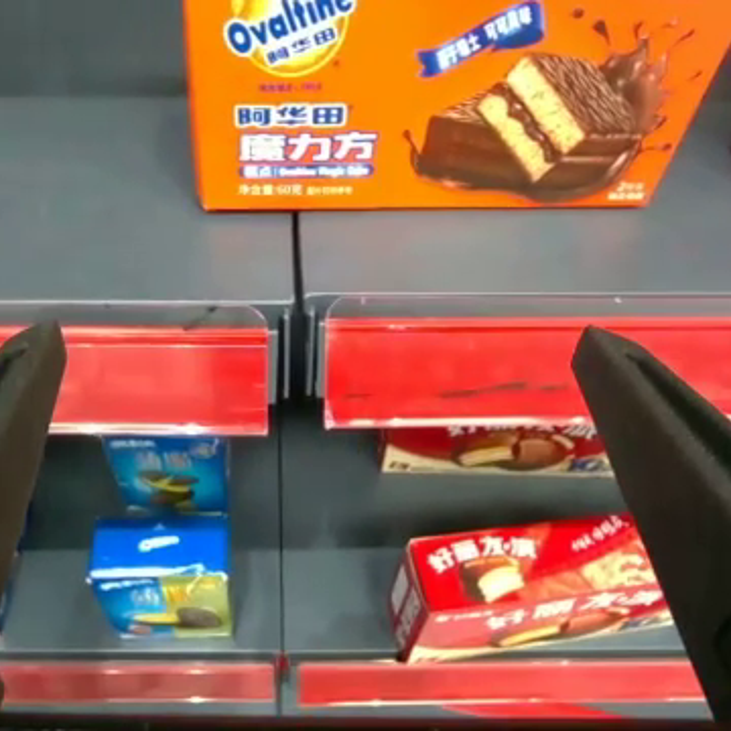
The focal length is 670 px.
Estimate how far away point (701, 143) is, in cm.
28.6
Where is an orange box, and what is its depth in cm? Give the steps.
Pixel: (463, 102)
Endpoints: (189, 105), (695, 105)
Apparent span = 695 - 189 = 506 px
Actual span ≈ 17.2 cm
Distance from the camera = focal length * actual span / apparent span = 670 * 17.2 / 506 = 22.8 cm
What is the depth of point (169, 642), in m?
0.56
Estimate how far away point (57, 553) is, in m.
0.61
